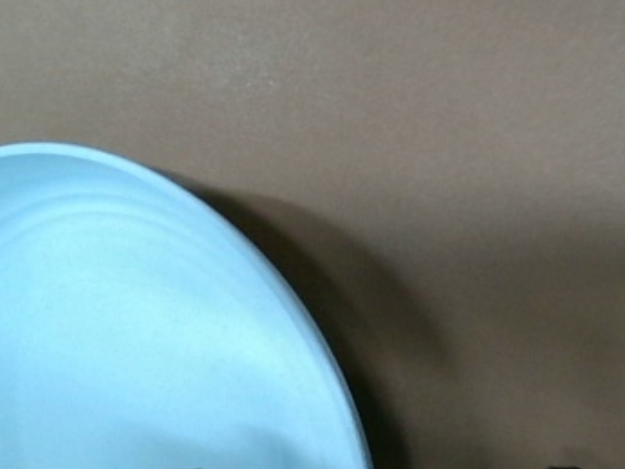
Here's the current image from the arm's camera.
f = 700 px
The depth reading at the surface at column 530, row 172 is 163 millimetres.
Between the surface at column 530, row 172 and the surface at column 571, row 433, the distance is 64 millimetres.
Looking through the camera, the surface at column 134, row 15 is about 224 millimetres away.
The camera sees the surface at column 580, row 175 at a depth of 157 millimetres.
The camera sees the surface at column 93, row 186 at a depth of 213 millimetres.
